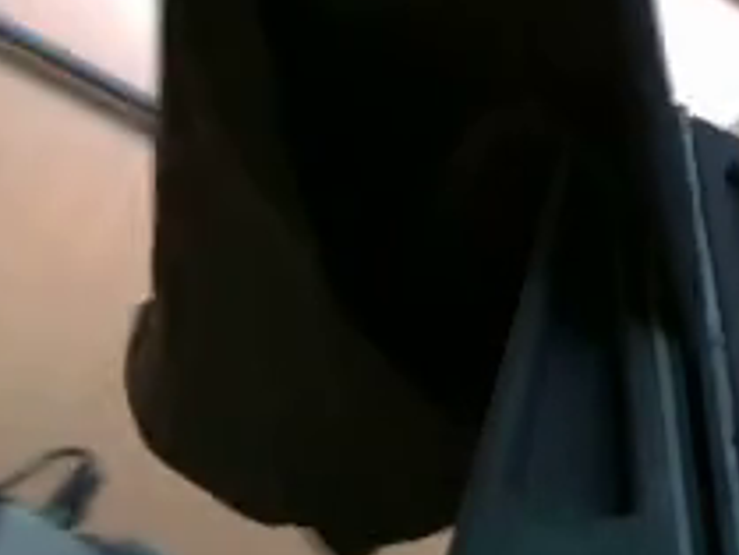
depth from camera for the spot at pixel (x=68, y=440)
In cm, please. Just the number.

118.6

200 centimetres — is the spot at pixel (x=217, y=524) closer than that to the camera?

Yes

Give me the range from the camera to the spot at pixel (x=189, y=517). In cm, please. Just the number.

118.5

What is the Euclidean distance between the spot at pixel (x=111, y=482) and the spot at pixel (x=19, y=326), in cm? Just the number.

17.8

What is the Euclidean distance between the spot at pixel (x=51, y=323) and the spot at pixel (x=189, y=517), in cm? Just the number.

23.6

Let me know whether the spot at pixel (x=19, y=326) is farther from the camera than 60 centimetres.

Yes

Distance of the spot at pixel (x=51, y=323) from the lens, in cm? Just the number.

120.3

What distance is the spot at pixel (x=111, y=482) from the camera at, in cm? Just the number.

118.4

